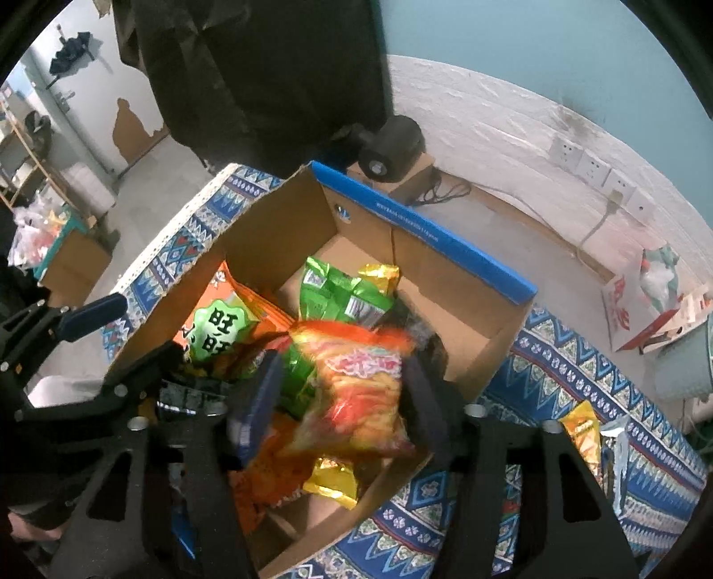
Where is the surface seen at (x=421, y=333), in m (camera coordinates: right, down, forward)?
(0.057, 0.034, 0.198)

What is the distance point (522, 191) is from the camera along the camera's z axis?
0.651 m

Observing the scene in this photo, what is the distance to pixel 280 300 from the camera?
0.998 ft

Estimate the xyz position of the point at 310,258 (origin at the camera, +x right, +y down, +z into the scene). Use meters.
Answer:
(-0.029, -0.025, 0.227)

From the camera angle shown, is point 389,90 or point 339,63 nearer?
point 339,63

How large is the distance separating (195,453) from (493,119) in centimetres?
81.1

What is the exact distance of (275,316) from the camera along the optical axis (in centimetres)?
23.2

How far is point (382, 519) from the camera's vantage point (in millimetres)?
176

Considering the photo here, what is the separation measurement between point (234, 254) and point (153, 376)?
0.152m

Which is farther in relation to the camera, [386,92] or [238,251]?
[386,92]

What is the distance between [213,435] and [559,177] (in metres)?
0.824

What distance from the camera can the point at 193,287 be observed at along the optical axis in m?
0.220

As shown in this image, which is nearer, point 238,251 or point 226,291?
point 226,291

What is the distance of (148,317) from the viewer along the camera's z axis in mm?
197

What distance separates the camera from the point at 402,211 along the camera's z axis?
7.72 inches

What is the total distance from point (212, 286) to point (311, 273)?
0.294ft

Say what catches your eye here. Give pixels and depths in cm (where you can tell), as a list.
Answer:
- green bag (343, 290): 21.9 cm
- cloth (579, 370)
- blurred red-orange snack bag (357, 392): 12.6 cm

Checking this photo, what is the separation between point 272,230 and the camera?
257 mm
